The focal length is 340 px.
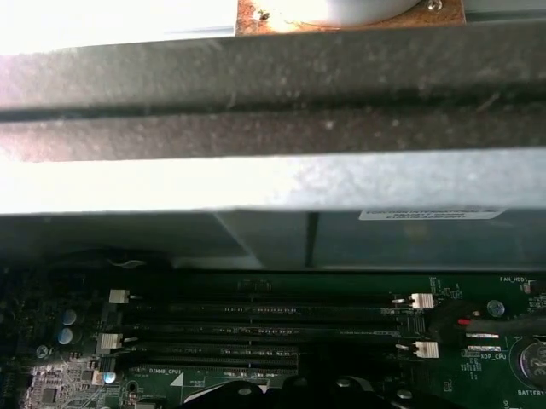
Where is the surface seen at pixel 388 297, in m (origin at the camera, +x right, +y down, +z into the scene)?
(0.057, 0.044, 0.166)

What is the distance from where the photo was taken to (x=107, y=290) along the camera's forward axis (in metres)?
0.180

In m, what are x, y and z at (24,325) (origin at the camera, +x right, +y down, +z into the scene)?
(-0.134, 0.063, 0.179)

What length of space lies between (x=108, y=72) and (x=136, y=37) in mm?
267

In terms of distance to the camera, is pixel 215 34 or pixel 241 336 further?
pixel 215 34

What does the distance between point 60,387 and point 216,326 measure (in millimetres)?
84

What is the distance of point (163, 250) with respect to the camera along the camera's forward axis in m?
0.153

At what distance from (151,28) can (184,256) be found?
0.195 meters

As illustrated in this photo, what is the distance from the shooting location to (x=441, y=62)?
3.1 centimetres

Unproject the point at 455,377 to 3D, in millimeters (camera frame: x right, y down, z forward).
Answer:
(85, 79, 155)

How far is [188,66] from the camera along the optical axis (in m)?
0.033

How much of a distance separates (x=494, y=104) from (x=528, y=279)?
0.176 m

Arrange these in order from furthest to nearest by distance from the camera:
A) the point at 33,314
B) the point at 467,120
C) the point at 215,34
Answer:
the point at 215,34 → the point at 33,314 → the point at 467,120

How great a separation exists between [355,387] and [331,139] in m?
0.091

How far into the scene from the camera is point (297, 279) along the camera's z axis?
174mm

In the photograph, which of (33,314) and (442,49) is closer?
(442,49)

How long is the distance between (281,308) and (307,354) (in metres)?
0.025

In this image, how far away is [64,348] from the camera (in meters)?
0.174

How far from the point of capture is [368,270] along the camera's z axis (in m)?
0.169

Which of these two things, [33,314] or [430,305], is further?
[33,314]

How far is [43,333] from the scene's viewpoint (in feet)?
0.579

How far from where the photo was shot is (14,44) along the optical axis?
26.4cm

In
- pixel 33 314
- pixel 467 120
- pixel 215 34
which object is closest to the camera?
pixel 467 120
